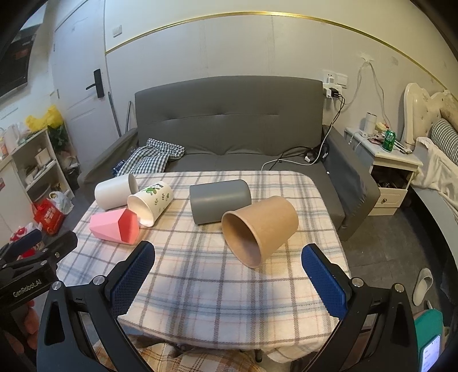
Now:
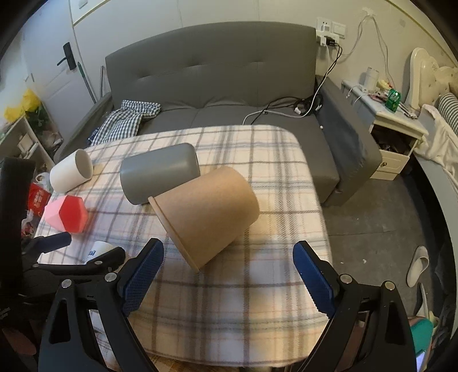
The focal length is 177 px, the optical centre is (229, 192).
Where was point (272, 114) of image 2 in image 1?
[286, 162]
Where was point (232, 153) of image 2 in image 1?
[267, 191]
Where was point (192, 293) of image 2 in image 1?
[250, 287]
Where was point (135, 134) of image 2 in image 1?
[162, 171]
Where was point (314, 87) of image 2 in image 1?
[321, 137]
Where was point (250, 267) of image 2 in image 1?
[292, 267]
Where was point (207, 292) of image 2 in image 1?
[262, 286]
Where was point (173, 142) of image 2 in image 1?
[217, 180]
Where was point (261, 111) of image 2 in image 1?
[276, 160]
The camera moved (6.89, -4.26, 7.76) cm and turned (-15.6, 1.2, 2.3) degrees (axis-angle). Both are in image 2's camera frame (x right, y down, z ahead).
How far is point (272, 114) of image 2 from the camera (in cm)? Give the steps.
In image 1: (286, 162)
Lens distortion: too large to triangulate
Depth: about 72.9 cm
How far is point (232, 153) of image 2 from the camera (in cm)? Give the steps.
In image 1: (267, 191)
Lens distortion: small
With the camera's turn undone = (267, 191) rotated by (15.6, -1.2, -2.3) degrees = (264, 140)
Disparity in x = 264 - 232 = 32 px
Pixels from centre = 264 - 229 = 35 px
Depth = (focal length * move right - pixels from centre * move ahead) / disparity = (177 * 6.89 - 35 * 7.76) / 32 = (1219.53 - 271.6) / 32 = 947.93 / 32 = 29.6 cm
